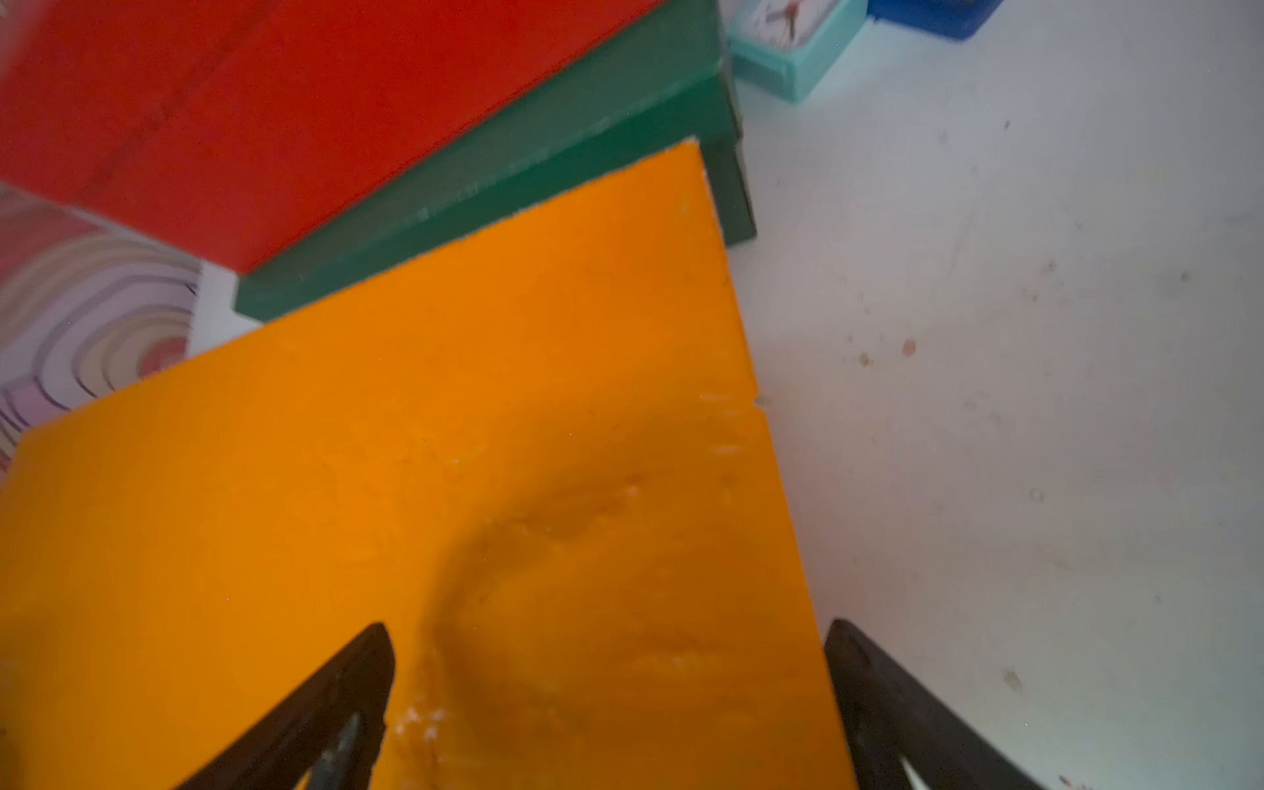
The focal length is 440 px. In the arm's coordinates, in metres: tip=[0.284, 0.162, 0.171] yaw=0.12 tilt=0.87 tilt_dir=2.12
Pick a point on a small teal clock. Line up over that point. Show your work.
Small teal clock: at (787, 37)
Going straight down, the gripper lands at: (624, 644)
Error right in the image ≈ 0.052 m
Error up in the image ≈ 0.291 m
Image right, in the arm's axes = (cos(yaw), sin(yaw)) = (cos(0.12), sin(0.12)) = (0.993, 0.120)
Image up, in the arm's axes = (-sin(yaw), cos(yaw)) = (-0.120, 0.993)
Move = error right · image right + error up · image up = 0.052 · (0.993, 0.120) + 0.291 · (-0.120, 0.993) = (0.017, 0.295) m
Target = tip + move = (0.284, 0.162) + (0.017, 0.295) = (0.301, 0.457) m
Length of the move = √(0.017² + 0.295²) = 0.295 m
Already lined up (within 0.02 m)? 0.295 ≥ 0.02, so no
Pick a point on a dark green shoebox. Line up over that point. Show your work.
Dark green shoebox: at (647, 94)
Going straight down, the gripper lands at: (624, 644)
Error right in the image ≈ -0.005 m, ignoring height (the point only appears right of the landing spot because of the viewpoint)
Error up in the image ≈ 0.185 m
Image right, in the arm's axes = (cos(yaw), sin(yaw)) = (cos(0.12), sin(0.12)) = (0.993, 0.120)
Image up, in the arm's axes = (-sin(yaw), cos(yaw)) = (-0.120, 0.993)
Move = error right · image right + error up · image up = -0.005 · (0.993, 0.120) + 0.185 · (-0.120, 0.993) = (-0.027, 0.183) m
Target = tip + move = (0.284, 0.162) + (-0.027, 0.183) = (0.257, 0.345) m
Length of the move = √((-0.027)² + 0.183²) = 0.185 m
Already lined up (within 0.02 m)? 0.185 ≥ 0.02, so no
